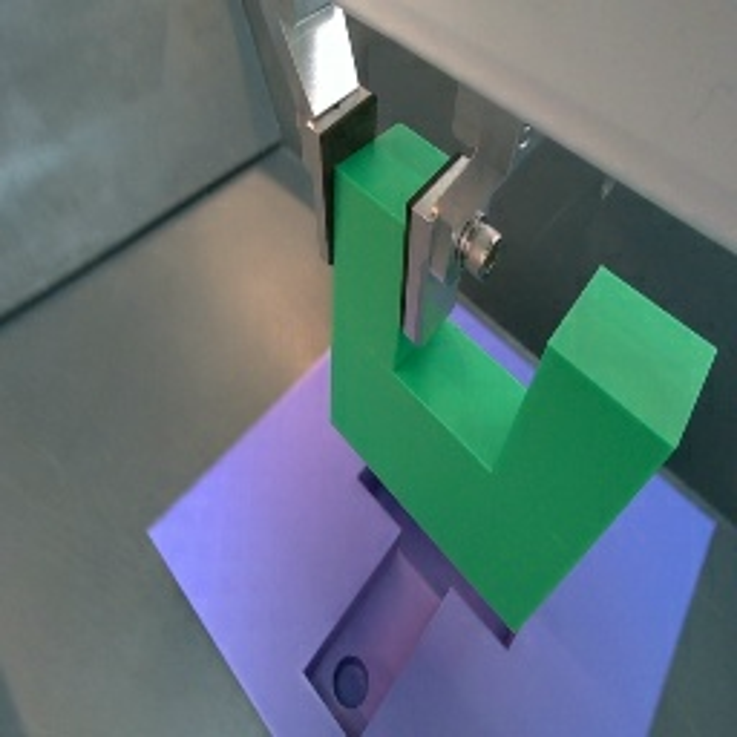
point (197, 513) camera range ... 25 centimeters.
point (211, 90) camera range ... 46 centimeters.
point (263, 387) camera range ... 35 centimeters.
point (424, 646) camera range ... 22 centimeters.
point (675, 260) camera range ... 30 centimeters.
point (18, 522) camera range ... 29 centimeters.
